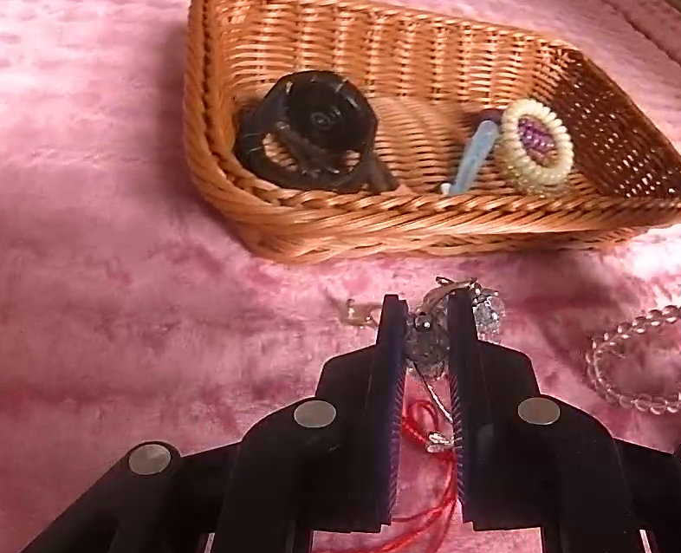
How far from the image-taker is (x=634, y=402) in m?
0.227

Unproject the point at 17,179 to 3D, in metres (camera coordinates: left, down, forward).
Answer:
(0.156, -0.037, 0.219)

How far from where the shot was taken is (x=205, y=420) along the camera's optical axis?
0.179 meters

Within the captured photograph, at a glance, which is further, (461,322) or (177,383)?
(177,383)

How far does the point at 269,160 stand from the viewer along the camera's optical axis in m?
0.232

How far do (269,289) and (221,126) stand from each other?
0.233 ft

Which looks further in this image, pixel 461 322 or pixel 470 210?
pixel 470 210

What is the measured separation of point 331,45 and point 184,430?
24.7 centimetres

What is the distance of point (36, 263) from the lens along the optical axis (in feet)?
0.645

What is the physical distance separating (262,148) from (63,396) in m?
0.136

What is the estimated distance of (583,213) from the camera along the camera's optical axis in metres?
0.220

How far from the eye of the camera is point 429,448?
0.189 metres

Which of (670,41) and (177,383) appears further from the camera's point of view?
(670,41)

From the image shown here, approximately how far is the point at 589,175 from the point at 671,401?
0.175 metres

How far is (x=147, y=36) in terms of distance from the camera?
32.5cm

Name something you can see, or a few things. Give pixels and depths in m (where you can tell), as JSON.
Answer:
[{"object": "black hair clip", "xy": [314, 130], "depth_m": 0.254}, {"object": "wicker basket", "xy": [621, 204], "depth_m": 0.232}, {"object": "clear crystal charm bracelet", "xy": [431, 342]}]

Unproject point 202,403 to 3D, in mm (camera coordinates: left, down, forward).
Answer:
(50, 46, 183)

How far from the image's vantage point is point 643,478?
68mm
